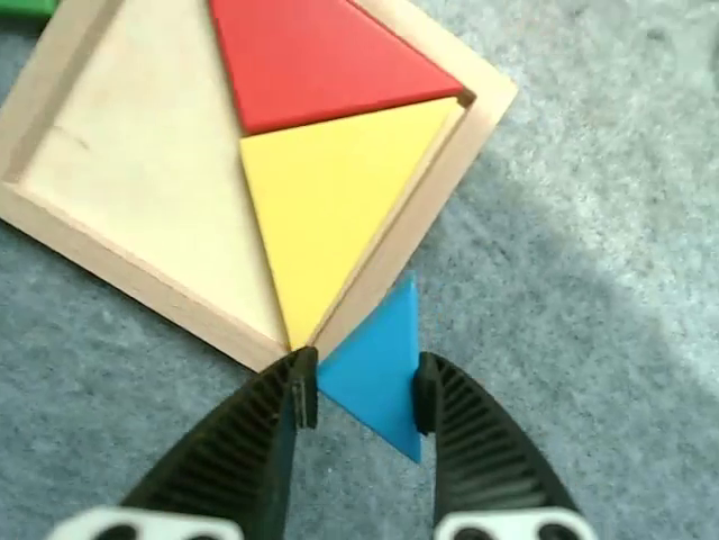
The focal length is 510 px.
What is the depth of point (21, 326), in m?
0.160
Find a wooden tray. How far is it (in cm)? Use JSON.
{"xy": [120, 168], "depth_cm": 15.5}
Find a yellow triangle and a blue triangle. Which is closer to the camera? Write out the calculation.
Yellow triangle: pixel (326, 180), depth ~ 15.5 cm
Blue triangle: pixel (367, 374), depth ~ 11.8 cm
Compare the depths: 11.8 < 15.5
Closer: blue triangle
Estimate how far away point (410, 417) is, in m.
0.118
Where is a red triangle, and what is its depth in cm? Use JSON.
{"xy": [308, 61], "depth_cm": 15.0}
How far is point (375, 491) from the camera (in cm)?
18.0
